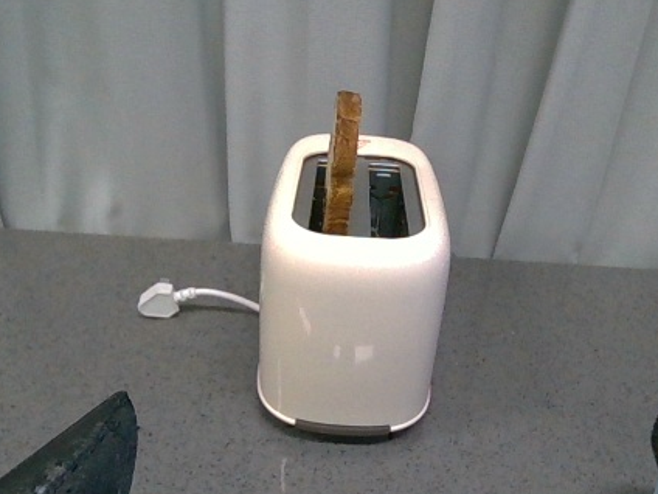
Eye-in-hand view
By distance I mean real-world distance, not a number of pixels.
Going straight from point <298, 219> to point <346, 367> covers 10.4 cm.
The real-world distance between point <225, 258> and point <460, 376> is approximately 29.2 cm.
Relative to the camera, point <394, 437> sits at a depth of 45.8 cm.
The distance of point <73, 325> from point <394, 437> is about 31.2 cm.
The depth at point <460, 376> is 52.5 cm.
